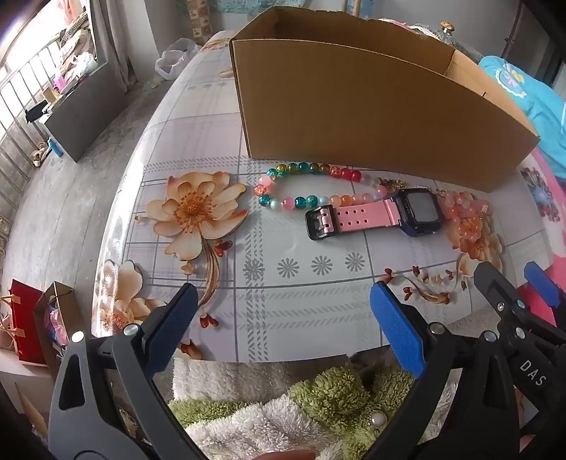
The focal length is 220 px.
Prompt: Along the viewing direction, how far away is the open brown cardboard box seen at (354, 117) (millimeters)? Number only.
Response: 137

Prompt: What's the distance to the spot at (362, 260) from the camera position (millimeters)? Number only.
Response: 154

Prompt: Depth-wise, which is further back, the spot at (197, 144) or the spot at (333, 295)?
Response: spot at (197, 144)

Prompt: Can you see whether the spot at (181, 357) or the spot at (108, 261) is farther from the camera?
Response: spot at (108, 261)

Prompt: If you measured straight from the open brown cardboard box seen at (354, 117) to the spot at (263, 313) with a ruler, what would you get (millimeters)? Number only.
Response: 151

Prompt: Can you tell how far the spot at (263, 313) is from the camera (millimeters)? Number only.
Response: 137

